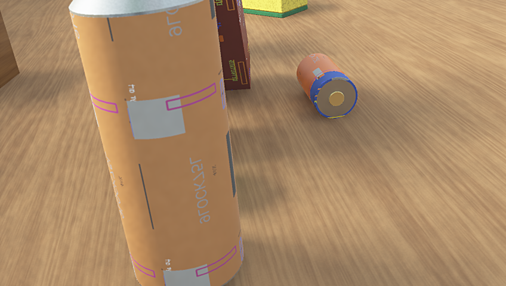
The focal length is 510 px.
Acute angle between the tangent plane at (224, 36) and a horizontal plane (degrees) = 55
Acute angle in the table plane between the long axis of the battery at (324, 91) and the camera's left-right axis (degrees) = 82
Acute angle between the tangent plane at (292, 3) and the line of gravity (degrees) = 0
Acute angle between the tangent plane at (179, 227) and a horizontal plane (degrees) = 90
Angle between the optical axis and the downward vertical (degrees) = 63
